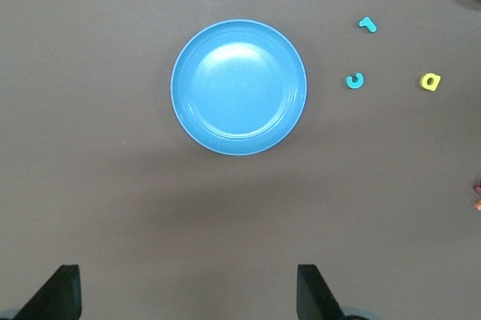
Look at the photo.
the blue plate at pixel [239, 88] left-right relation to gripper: Right.
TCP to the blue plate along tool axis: 0.394 meters.
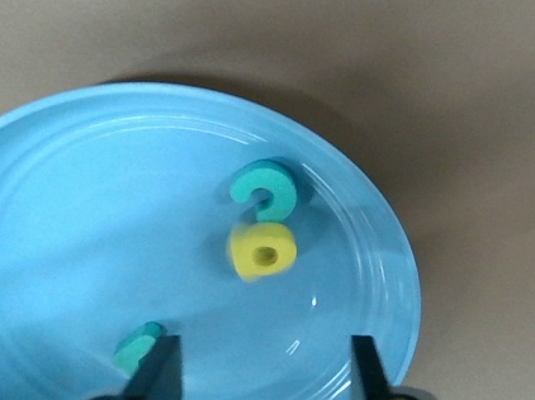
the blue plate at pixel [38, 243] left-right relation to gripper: Left.
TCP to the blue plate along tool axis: 0.031 meters.
